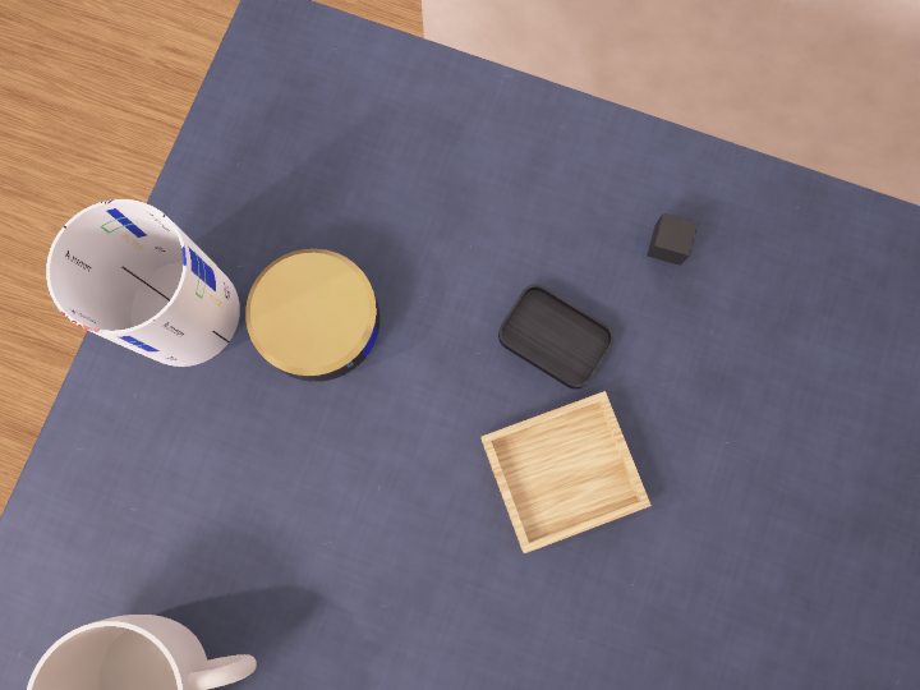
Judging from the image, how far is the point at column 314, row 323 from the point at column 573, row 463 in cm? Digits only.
19
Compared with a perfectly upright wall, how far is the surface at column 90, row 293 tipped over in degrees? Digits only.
0
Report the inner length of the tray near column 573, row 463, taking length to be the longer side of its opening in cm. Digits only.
8
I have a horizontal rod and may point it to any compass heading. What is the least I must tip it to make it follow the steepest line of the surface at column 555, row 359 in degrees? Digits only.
0
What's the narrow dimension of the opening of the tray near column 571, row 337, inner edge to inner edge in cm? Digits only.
4
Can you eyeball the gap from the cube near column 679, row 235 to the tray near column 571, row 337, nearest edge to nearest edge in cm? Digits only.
6
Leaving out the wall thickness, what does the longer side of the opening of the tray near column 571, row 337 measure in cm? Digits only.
7
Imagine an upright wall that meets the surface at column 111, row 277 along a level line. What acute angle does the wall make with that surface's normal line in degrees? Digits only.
90
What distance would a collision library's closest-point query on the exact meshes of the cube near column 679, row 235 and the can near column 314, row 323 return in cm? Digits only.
19
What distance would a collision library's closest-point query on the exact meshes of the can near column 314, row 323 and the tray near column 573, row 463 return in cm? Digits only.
9
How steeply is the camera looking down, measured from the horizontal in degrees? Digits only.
79
